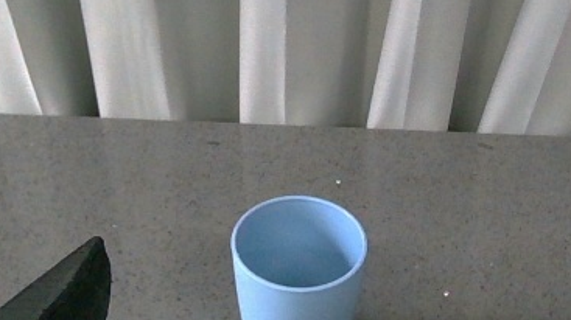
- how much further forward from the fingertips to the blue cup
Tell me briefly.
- The blue cup: 233 millimeters.
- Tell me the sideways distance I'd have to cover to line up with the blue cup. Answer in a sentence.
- I'd say 11 millimeters left.
